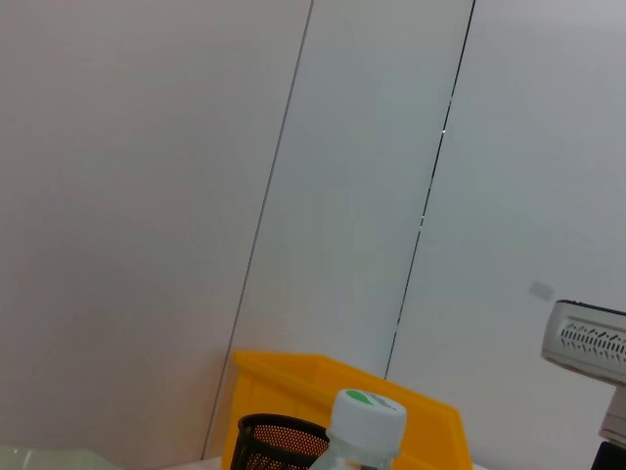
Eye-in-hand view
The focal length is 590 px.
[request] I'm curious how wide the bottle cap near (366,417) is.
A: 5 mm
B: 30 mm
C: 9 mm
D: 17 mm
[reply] B
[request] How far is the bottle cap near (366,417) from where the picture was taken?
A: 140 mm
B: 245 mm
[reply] B
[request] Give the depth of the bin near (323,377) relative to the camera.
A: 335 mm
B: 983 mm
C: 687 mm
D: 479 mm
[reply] C
